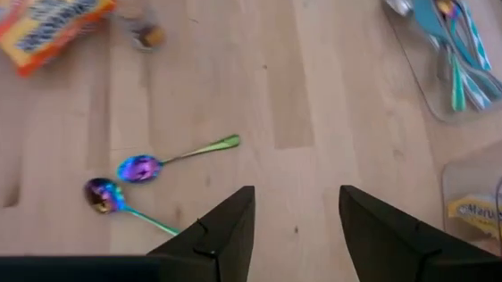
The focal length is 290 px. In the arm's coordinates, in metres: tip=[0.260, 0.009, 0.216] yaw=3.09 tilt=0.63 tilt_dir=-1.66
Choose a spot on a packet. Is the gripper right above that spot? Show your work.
Packet: pixel (43, 17)
Spot straight below the gripper: (272, 216)
Gap right in the image: about -0.244 m
Gap up in the image: about 0.199 m
Image right, in the arm's axes = (cos(yaw), sin(yaw)) = (cos(3.09), sin(3.09)) = (-0.999, 0.052)
Image up, in the arm's axes = (-sin(yaw), cos(yaw)) = (-0.052, -0.999)
Move = gap right * image right + gap up * image up = -0.244 * (-0.999, 0.052) + 0.199 * (-0.052, -0.999) = (0.233, -0.211) m
Target = tip + move = (0.260, 0.009) + (0.233, -0.211) = (0.493, -0.202) m
Distance to move = sqrt(0.233^2 + (-0.211)^2) = 0.314 m
Lined up (within 0.02 m)? 0.314 >= 0.02, so no
